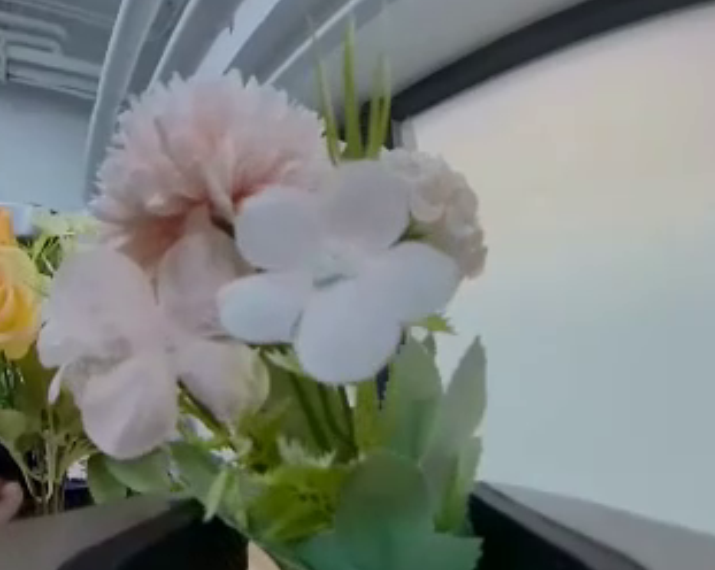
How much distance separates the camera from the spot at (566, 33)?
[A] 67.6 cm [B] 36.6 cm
[A] 67.6 cm
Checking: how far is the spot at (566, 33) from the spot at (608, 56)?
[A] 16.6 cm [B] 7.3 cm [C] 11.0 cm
[C] 11.0 cm
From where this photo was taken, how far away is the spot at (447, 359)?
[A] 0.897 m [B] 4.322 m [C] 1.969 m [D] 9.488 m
[A] 0.897 m
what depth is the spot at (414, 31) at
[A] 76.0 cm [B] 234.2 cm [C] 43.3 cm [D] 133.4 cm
[A] 76.0 cm
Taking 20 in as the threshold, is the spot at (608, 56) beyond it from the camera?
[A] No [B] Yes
[B] Yes
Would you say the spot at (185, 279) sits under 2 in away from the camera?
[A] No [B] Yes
[A] No
